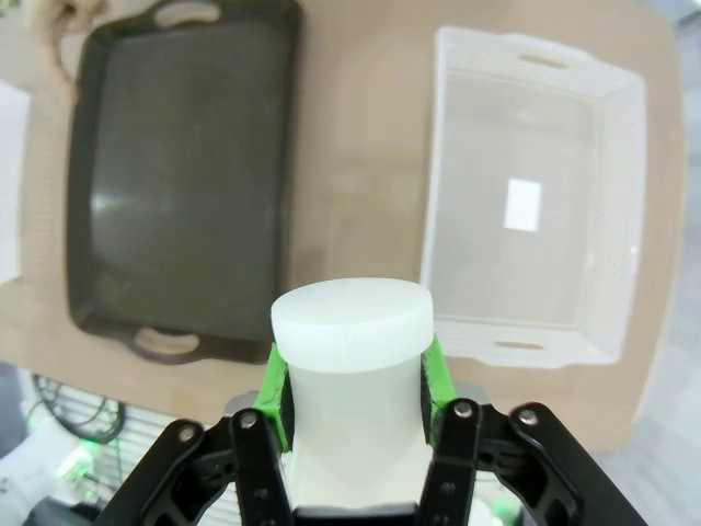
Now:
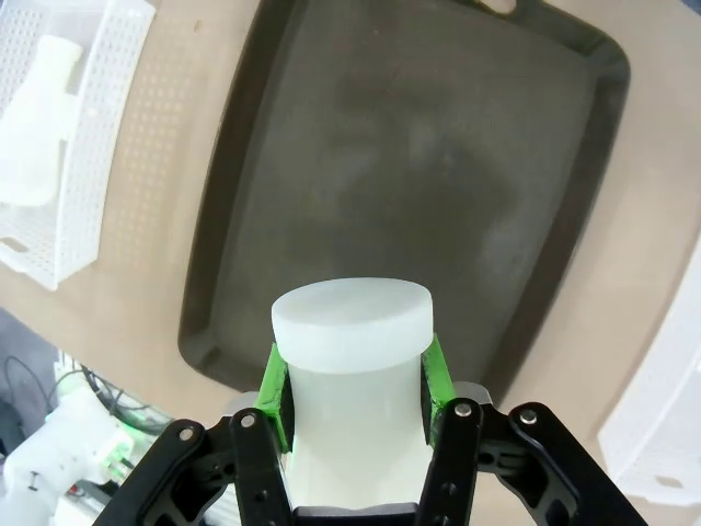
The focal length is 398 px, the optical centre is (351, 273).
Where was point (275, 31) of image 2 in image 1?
[90, 87]
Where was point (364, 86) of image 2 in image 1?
[142, 102]
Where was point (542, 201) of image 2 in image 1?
[268, 129]
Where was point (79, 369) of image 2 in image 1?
[39, 400]
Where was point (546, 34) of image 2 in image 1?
[246, 19]
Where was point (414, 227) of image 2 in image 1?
[187, 180]
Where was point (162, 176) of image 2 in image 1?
[47, 201]
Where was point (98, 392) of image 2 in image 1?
[55, 416]
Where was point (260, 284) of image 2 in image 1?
[110, 255]
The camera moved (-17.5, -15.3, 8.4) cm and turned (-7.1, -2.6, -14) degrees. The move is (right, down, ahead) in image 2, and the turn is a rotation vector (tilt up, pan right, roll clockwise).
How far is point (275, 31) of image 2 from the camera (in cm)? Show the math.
Match in image 1: (90, 87)
Lens distortion: too large to triangulate
Depth ≈ 26.8 cm
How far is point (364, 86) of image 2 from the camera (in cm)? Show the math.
Match in image 1: (142, 102)
Lens distortion: too large to triangulate
Depth ≈ 28.2 cm
